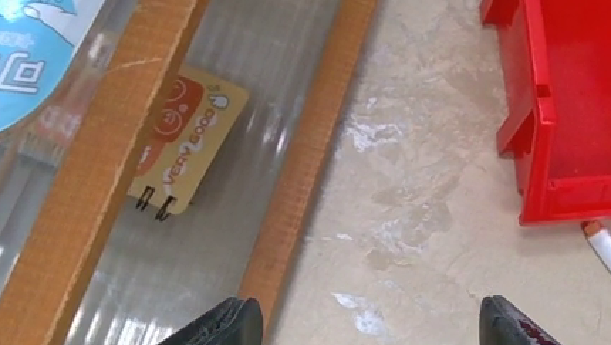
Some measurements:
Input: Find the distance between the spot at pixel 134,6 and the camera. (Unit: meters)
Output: About 0.221 metres from the camera.
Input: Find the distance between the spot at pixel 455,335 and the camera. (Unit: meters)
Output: About 0.330 metres from the camera.
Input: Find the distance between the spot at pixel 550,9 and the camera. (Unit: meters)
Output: About 0.392 metres from the camera.
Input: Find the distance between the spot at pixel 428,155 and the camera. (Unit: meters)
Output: About 0.365 metres from the camera.
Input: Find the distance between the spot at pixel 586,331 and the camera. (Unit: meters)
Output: About 0.327 metres from the camera.
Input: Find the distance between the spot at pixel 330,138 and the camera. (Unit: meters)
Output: About 0.348 metres from the camera.
